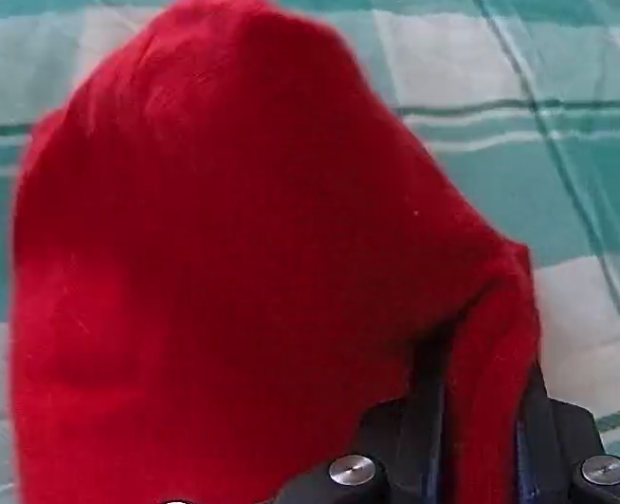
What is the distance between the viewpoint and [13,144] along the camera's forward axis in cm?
25.5

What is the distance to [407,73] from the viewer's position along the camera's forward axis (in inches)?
12.01

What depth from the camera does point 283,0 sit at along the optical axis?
0.32 metres

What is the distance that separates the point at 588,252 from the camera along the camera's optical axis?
0.26 metres

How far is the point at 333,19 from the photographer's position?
1.052 ft

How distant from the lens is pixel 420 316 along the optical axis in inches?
4.14

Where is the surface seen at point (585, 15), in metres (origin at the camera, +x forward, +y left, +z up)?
(0.350, -0.185, 0.165)

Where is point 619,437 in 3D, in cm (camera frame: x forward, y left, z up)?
(21.5, -12.6, -8.2)

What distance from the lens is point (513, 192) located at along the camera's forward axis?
27.4 cm

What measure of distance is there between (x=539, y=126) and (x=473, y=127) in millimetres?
39

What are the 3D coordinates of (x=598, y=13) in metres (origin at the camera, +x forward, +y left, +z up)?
(0.353, -0.197, 0.169)

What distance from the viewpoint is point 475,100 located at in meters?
0.30

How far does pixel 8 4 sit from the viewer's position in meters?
0.29
